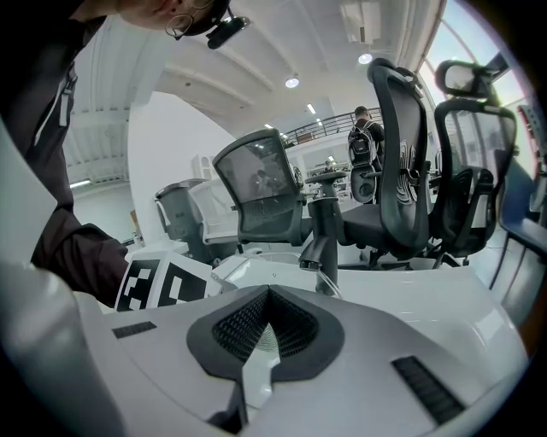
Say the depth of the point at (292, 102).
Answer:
roughly 403.5 centimeters
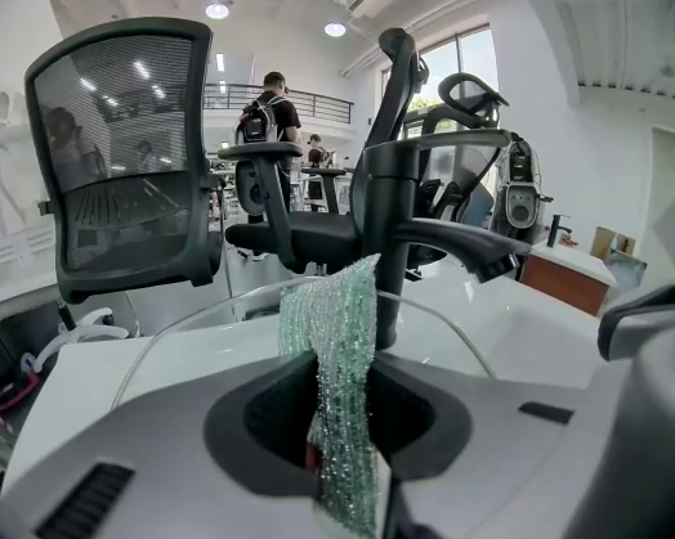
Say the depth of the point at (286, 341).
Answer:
roughly 10.0 centimeters
